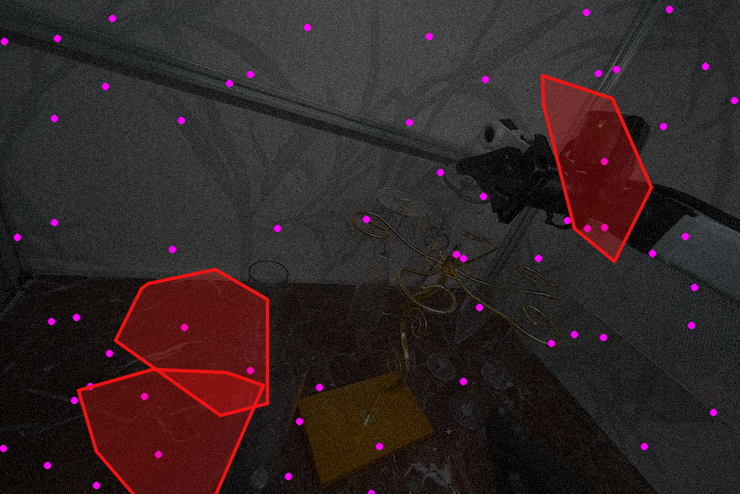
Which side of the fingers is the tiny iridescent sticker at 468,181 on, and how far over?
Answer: 5.4 inches to the right
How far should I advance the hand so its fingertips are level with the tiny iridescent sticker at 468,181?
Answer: 12.4 inches
